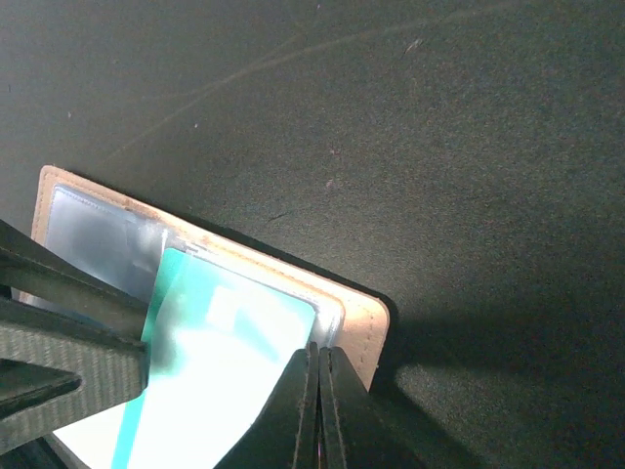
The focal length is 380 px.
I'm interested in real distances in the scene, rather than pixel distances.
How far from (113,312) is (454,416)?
102 mm

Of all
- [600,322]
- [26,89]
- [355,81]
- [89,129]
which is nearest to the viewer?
[600,322]

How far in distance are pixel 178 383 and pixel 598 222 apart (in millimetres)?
112

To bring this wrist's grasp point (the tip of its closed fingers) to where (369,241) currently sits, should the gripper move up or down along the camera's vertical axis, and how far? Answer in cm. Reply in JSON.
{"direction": "up", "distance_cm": 3.2}

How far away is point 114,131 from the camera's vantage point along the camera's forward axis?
147mm

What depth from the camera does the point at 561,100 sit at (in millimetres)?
74

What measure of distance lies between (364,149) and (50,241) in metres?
0.143

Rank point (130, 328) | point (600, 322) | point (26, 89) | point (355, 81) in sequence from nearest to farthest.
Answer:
point (600, 322), point (355, 81), point (130, 328), point (26, 89)

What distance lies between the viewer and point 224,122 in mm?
119

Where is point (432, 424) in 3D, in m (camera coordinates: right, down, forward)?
(0.028, 0.043, 0.086)

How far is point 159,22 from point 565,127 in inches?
5.16

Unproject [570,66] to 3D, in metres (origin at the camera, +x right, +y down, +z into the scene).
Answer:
(0.051, -0.033, 0.074)

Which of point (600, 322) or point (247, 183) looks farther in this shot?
point (247, 183)

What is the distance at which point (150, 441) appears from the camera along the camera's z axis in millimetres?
118

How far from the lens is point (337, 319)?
94mm

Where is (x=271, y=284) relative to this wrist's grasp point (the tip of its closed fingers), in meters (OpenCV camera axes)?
(-0.013, -0.020, 0.007)

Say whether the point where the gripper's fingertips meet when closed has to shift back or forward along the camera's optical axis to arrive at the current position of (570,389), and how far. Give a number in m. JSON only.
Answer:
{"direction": "back", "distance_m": 0.022}

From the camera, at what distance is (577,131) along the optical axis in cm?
7.3

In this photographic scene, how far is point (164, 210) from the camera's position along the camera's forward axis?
13.2 cm

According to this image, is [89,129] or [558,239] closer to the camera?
[558,239]

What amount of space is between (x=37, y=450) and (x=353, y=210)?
0.693 feet

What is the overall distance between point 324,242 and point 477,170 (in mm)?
40

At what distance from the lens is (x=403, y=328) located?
3.54 inches

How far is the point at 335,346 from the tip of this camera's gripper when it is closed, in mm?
8

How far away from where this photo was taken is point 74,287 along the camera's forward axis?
11.6cm

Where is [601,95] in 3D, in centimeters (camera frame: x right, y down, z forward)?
(5.5, -2.6, 7.1)
